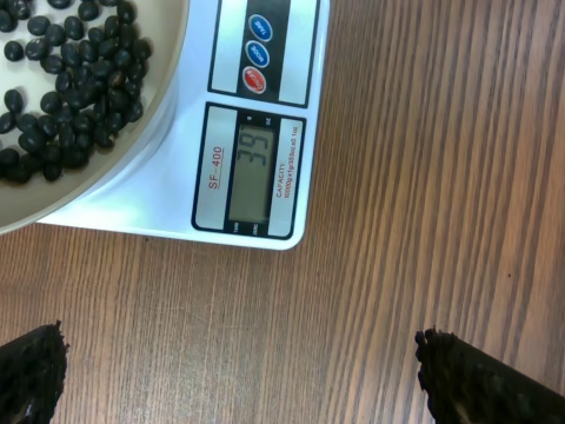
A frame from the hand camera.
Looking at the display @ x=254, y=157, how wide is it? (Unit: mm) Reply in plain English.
19 mm
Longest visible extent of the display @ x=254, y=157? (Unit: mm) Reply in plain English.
My estimate is 51 mm.
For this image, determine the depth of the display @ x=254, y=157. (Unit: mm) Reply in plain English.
205 mm from the camera.
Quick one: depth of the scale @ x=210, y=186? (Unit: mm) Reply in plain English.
That's 202 mm.
